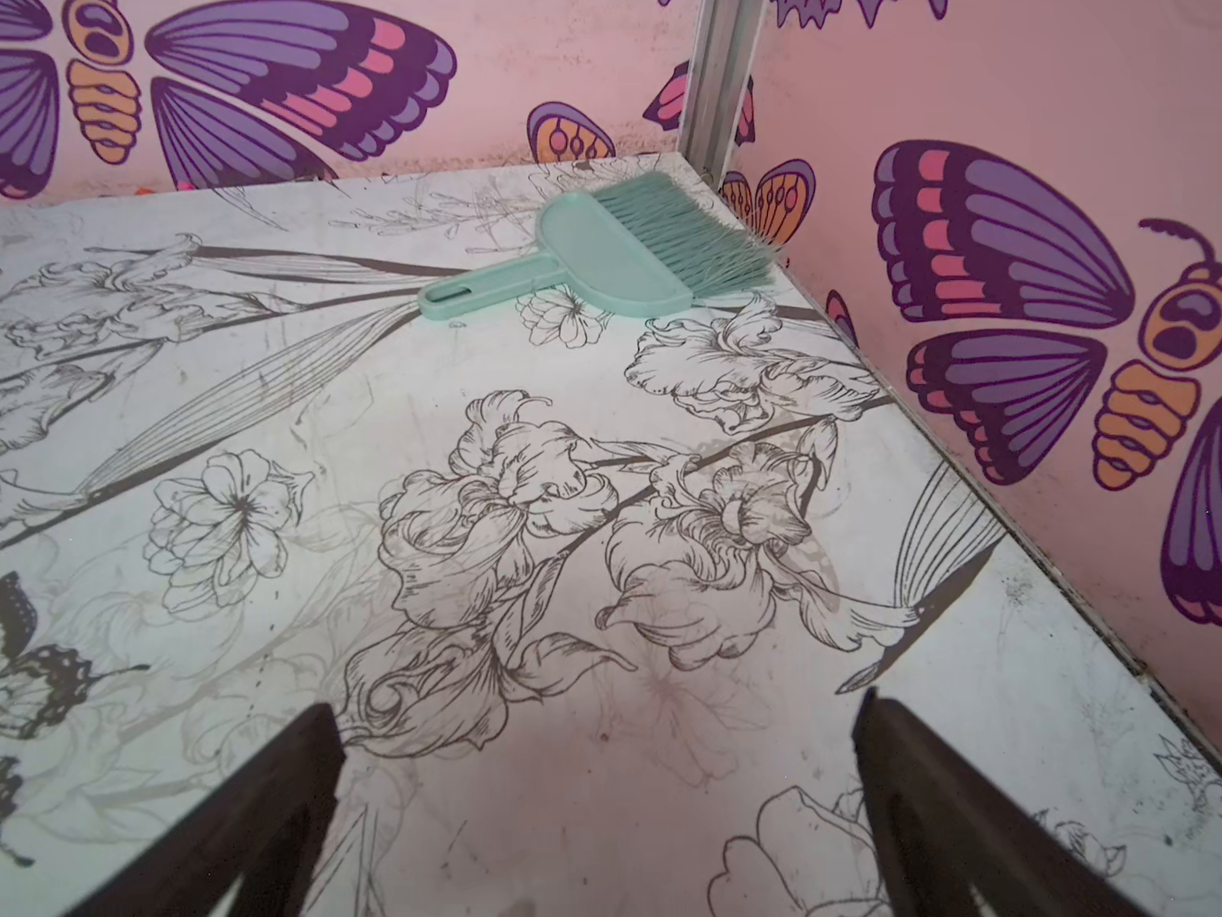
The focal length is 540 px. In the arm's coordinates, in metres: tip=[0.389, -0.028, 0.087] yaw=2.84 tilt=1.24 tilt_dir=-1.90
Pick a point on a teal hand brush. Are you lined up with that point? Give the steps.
Teal hand brush: pixel (629, 241)
Spot straight below the gripper: (581, 828)
Gap right in the picture: about 0.017 m
Gap up in the picture: about 0.267 m
Picture right, in the arm's axes = (cos(yaw), sin(yaw)) = (cos(2.84), sin(2.84)) = (-0.955, 0.297)
Picture up, in the arm's axes = (-sin(yaw), cos(yaw)) = (-0.297, -0.955)
Move = gap right * picture right + gap up * picture up = 0.017 * (-0.955, 0.297) + 0.267 * (-0.297, -0.955) = (-0.096, -0.250) m
Goal = tip + move = (0.389, -0.028) + (-0.096, -0.250) = (0.293, -0.278) m
Length of the move = sqrt((-0.096)^2 + (-0.250)^2) = 0.268 m
Lined up (within 0.02 m)? 0.268 >= 0.02, so no
